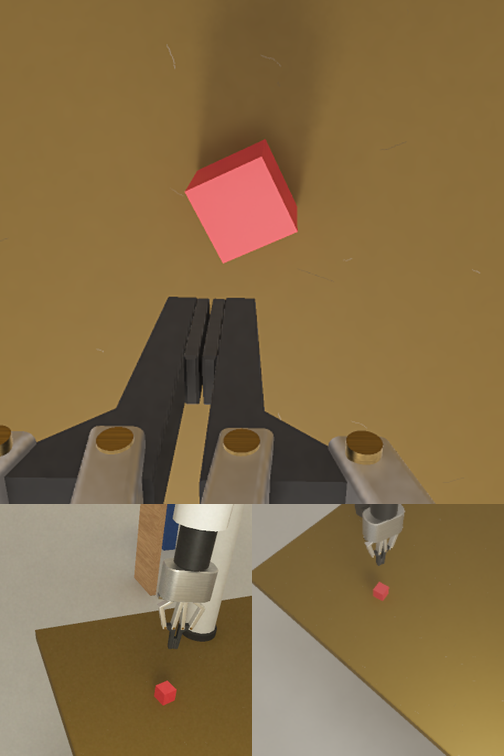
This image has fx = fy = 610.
the point at 500,409 range from camera = 10.4 in
which nearer the point at 438,354 vs the block seen at 243,202 = The block seen at 243,202
measured depth of the point at 396,374 = 10.3 in
3D dist the block seen at 243,202 to the point at 500,409 = 6.1 in
distance the point at 310,59 to the point at 396,374 = 5.4 in
nearer the camera, the point at 68,220 or the point at 444,15 = The point at 444,15
